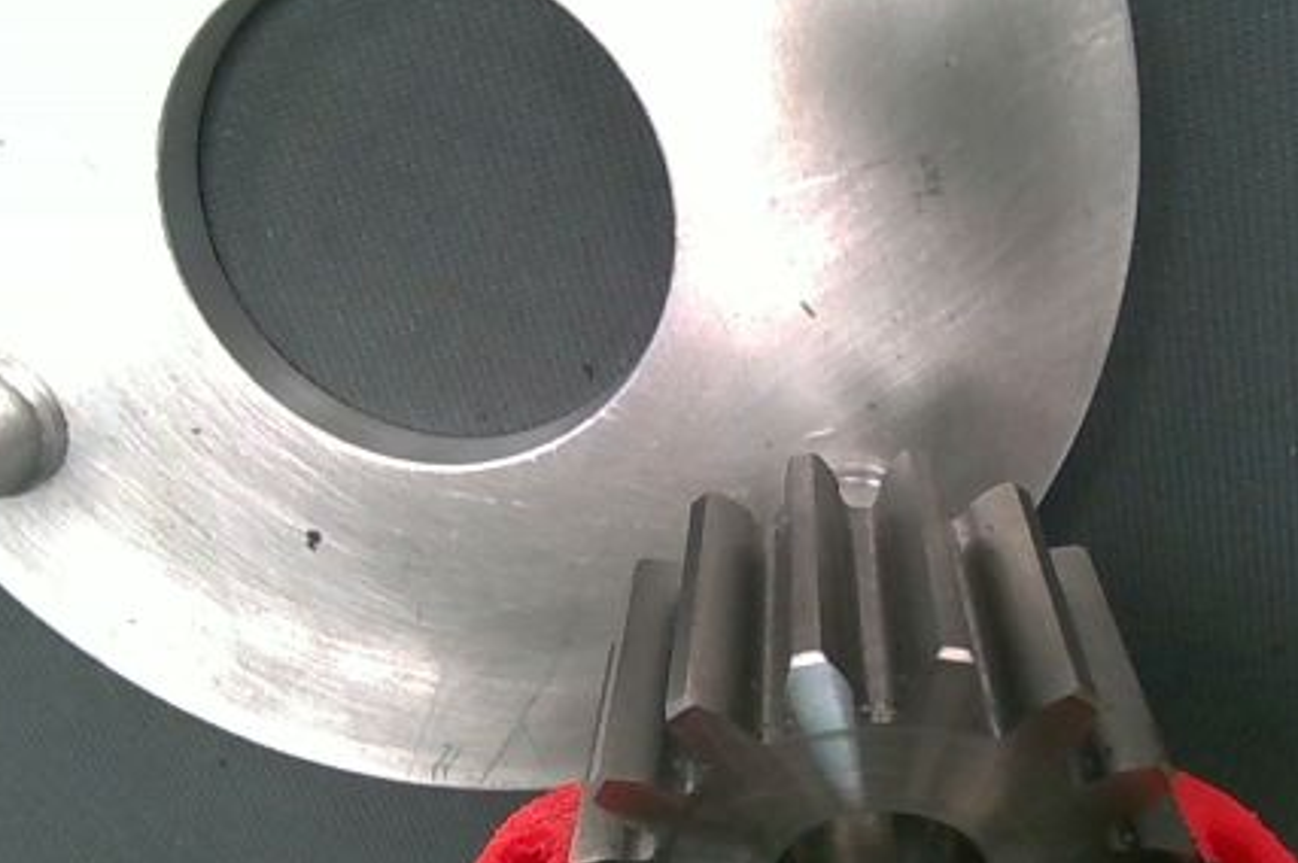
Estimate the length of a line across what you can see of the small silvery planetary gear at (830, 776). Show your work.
Physical span ~ 3.9 cm
Opposite edges: (574, 860), (1132, 679)
Span in pixels = sqrt((1132 - 574)**2 + (860 - 679)**2) = 587 px
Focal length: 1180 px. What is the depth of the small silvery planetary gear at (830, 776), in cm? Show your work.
Depth = focal length * physical span / span in pixels = 1180 * 3.9 / 587 = 7.8 cm
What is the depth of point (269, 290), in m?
0.120
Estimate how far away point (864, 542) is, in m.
0.088
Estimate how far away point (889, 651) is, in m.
0.076
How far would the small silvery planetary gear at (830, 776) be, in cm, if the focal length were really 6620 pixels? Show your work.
Depth = focal length * physical span / span in pixels = 6620 * 3.9 / 587 = 44.0 cm
